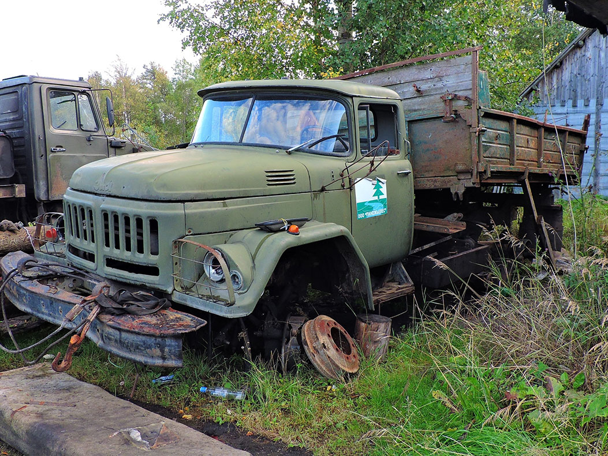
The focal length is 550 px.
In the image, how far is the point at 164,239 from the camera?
11.6 ft

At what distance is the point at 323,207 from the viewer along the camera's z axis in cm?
444

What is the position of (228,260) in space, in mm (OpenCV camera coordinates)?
(-476, 203, 3456)

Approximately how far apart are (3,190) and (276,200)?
16.3 ft

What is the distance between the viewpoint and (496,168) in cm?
565

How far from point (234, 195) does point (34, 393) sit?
2025 millimetres

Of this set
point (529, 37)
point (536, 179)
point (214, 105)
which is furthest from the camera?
point (529, 37)

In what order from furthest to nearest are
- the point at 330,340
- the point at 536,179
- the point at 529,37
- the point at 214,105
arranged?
the point at 529,37, the point at 536,179, the point at 214,105, the point at 330,340

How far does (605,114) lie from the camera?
13.6m

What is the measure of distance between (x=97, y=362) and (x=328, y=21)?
9.28m

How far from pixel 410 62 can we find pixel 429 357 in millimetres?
3372

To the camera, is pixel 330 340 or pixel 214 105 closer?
pixel 330 340

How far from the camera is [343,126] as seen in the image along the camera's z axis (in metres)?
4.69

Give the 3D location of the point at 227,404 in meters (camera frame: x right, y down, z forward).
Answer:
(-0.54, 1.24, 3.84)

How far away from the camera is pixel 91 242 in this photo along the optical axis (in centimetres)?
397

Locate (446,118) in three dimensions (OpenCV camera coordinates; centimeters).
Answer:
(143, -110, 554)

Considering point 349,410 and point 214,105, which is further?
point 214,105

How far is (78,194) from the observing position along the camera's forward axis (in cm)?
413

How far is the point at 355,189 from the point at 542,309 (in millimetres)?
1734

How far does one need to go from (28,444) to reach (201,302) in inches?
52.5

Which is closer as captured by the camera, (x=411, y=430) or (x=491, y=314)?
(x=411, y=430)

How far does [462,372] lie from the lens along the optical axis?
374 centimetres

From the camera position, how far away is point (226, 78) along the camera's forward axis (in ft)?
42.2
